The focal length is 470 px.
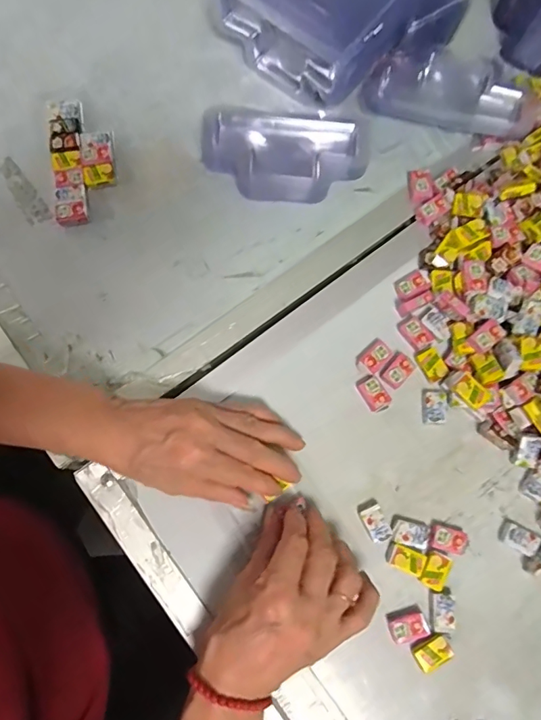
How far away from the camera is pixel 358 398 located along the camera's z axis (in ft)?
1.23

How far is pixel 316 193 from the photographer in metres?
0.41

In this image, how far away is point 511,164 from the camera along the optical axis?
1.416ft

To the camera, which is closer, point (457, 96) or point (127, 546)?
point (127, 546)

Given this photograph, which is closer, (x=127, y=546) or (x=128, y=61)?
(x=127, y=546)

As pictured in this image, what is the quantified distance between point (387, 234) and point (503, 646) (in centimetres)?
33.7

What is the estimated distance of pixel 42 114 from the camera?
42.0 cm

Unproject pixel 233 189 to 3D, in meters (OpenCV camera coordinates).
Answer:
(-0.033, -0.148, 0.422)

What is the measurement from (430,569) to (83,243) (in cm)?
38.1

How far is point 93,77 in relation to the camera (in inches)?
17.24

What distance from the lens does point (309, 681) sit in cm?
32.6

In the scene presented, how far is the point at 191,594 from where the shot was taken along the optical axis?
0.33 meters

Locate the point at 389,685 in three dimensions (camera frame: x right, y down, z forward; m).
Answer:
(0.084, 0.233, 0.325)

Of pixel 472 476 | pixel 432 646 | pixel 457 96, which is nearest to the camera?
pixel 432 646

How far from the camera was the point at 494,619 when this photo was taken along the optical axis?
0.35 meters

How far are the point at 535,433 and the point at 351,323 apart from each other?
6.44 inches

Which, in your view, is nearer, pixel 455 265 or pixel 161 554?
pixel 161 554

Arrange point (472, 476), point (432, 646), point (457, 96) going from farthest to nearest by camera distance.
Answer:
point (457, 96) > point (472, 476) > point (432, 646)

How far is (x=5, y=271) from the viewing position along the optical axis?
390 millimetres

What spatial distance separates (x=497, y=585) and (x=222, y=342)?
28.2cm

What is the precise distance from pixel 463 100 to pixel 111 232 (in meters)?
0.33

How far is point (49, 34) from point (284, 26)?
21.6 cm

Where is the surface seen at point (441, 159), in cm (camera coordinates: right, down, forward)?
(15.4, -18.1, 44.8)
